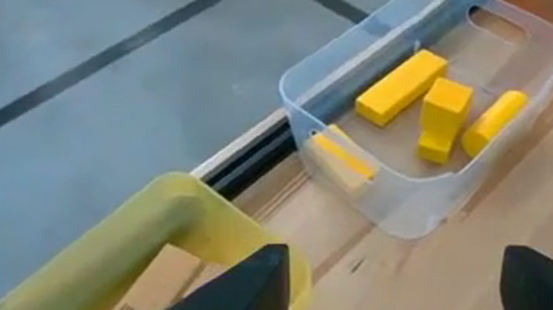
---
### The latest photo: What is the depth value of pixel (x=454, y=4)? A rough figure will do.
~0.49 metres

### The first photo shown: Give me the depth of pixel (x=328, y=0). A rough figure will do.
~2.11 metres

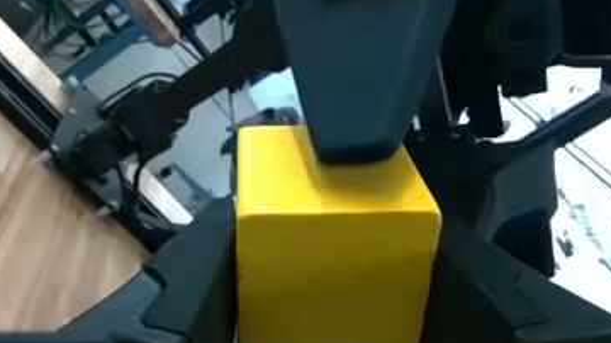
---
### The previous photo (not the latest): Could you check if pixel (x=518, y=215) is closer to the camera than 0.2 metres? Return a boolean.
false

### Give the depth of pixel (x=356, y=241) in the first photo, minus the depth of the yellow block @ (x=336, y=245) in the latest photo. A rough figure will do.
0.31 metres

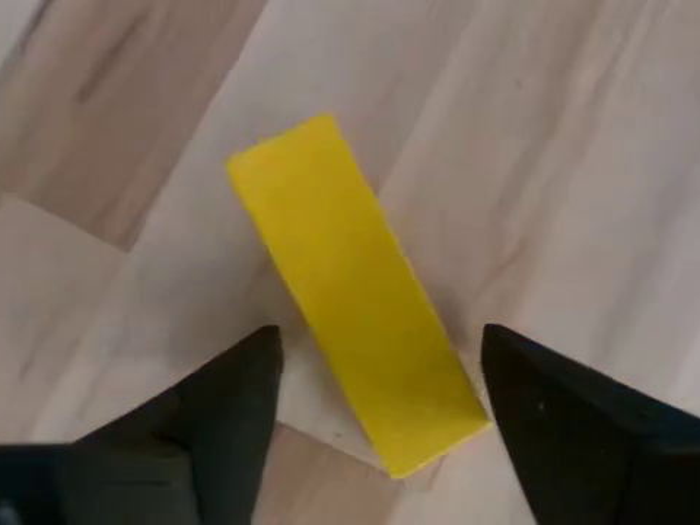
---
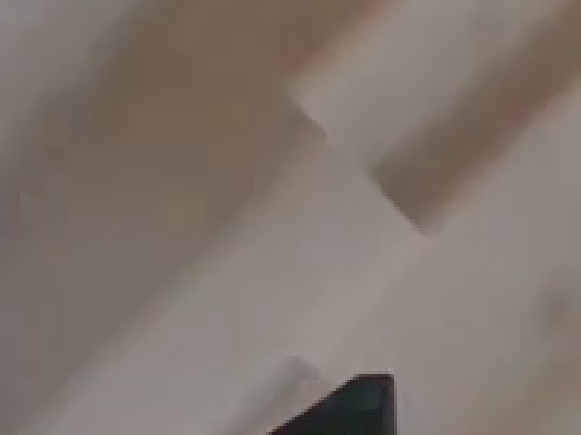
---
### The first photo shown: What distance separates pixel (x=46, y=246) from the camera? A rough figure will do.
~1.51 metres

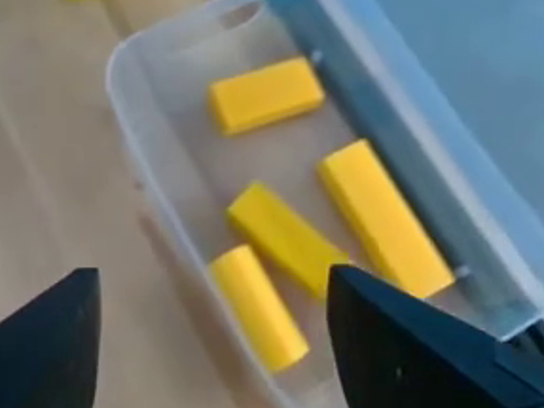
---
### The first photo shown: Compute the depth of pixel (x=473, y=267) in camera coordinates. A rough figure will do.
~0.37 metres

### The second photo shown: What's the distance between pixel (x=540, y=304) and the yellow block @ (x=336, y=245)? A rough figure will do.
~0.03 metres

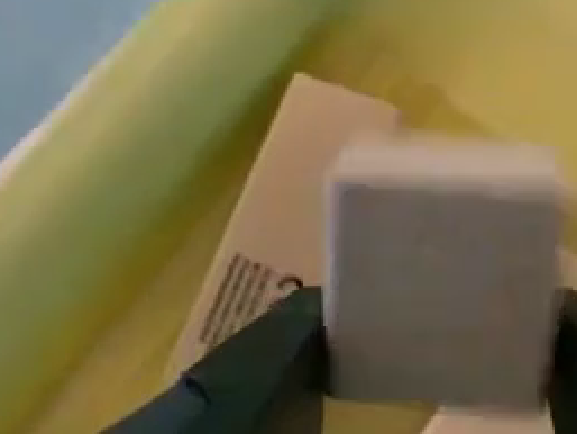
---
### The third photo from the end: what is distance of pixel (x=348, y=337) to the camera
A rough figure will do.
~0.22 metres

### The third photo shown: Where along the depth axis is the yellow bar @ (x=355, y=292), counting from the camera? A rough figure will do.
~0.09 metres

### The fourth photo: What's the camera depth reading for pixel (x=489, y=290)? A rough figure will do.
~0.22 metres

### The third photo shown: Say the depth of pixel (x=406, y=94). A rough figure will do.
~0.11 metres

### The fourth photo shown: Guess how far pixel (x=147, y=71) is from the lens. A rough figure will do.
~0.20 metres

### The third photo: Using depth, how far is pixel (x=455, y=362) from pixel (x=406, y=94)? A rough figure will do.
~0.06 metres

